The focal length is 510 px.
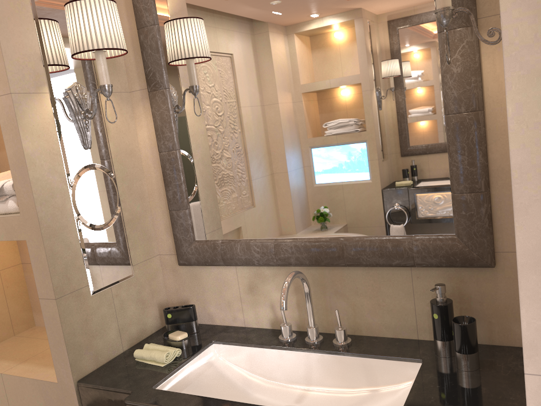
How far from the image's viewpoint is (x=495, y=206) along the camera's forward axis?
4.63 feet

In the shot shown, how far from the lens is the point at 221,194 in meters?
1.81

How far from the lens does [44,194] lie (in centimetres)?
159

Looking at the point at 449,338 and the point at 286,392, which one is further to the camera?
the point at 286,392

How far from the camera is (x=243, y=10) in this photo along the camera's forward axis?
1632mm

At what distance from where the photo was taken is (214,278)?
1.93 meters

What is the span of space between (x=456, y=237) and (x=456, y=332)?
0.88 feet

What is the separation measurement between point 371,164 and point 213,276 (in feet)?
2.50

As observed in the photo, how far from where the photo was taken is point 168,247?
6.56ft

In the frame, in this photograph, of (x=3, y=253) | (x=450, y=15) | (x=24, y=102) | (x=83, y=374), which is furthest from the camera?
(x=3, y=253)

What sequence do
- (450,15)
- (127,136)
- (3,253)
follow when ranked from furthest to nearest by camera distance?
(3,253) > (127,136) > (450,15)

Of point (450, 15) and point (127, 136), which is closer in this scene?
point (450, 15)

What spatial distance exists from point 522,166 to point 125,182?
149cm

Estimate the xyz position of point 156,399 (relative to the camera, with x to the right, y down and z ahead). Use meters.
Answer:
(-0.33, 0.56, 1.45)

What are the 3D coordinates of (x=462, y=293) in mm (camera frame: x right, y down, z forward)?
(569, 270, 1501)

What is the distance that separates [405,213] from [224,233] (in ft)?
2.17

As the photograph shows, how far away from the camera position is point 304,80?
5.19 ft

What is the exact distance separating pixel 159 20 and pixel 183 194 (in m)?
0.62

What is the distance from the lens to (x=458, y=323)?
140cm

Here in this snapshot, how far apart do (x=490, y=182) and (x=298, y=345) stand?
0.79 metres

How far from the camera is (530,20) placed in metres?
0.65

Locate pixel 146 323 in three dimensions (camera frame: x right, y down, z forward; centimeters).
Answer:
(-47, 46, 195)

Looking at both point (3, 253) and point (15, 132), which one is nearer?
point (15, 132)
